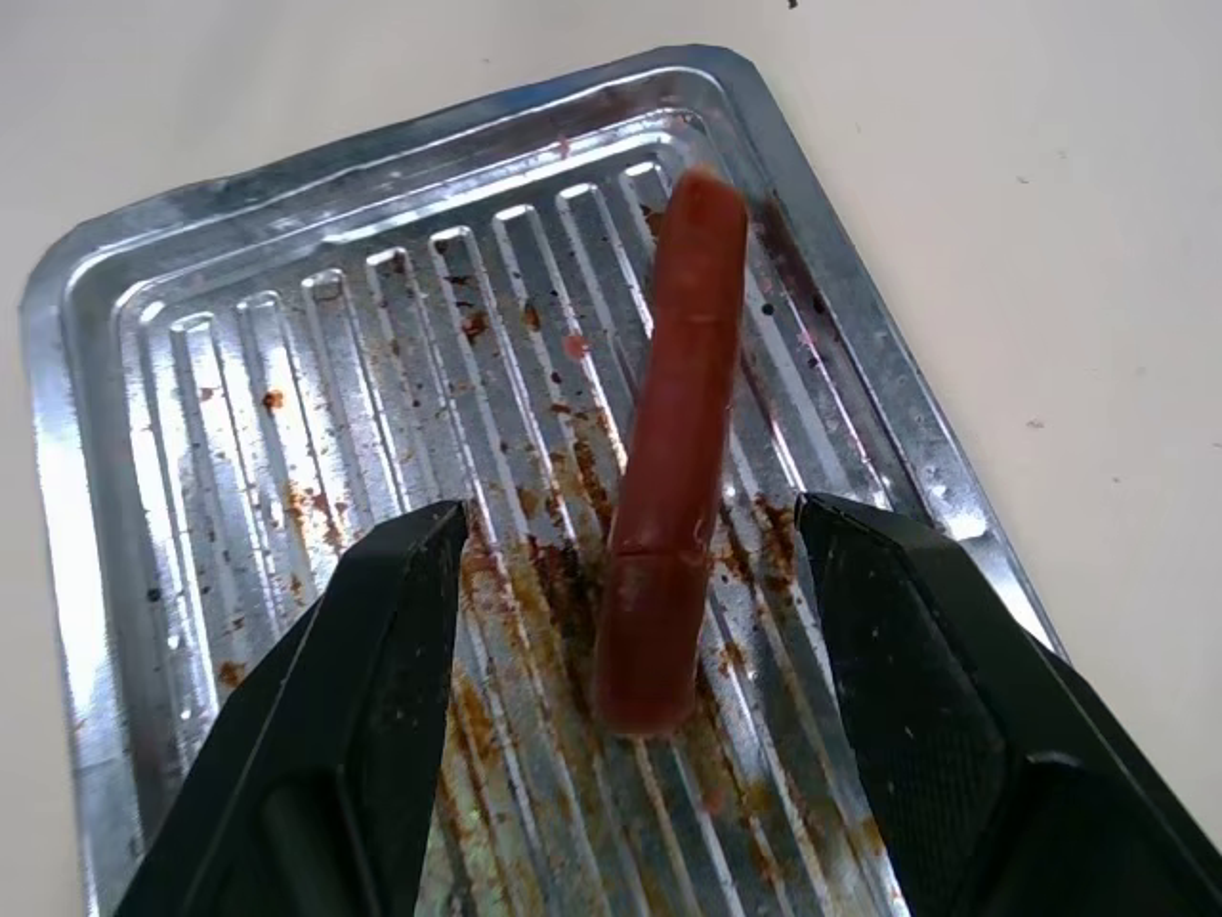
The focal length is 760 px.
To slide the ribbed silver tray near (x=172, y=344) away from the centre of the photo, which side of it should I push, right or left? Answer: Right.
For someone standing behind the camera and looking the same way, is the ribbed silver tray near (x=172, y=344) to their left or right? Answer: Left.
